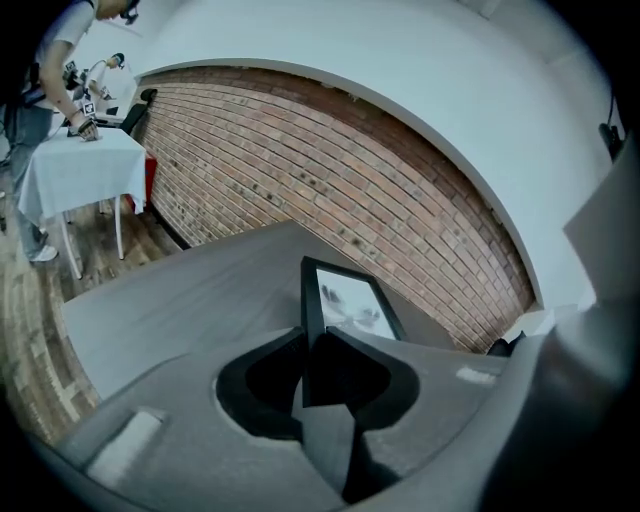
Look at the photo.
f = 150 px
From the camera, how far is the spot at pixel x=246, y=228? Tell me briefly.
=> Roughly 0.864 meters from the viewpoint.
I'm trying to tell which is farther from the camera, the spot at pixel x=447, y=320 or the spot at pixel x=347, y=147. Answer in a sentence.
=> The spot at pixel x=447, y=320 lies farther out.
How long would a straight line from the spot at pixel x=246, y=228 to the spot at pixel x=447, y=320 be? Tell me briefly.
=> Roughly 1.399 meters in a straight line.
